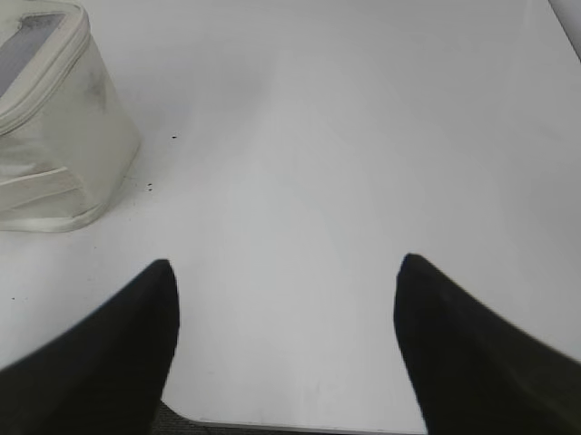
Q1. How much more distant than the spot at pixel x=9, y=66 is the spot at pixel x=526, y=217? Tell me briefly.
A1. 79 millimetres behind.

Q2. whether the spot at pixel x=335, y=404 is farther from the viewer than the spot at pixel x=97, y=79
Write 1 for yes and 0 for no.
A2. 0

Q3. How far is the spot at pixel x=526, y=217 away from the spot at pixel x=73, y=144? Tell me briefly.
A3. 389 millimetres

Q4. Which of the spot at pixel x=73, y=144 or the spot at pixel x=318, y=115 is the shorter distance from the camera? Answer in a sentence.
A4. It's the spot at pixel x=73, y=144.

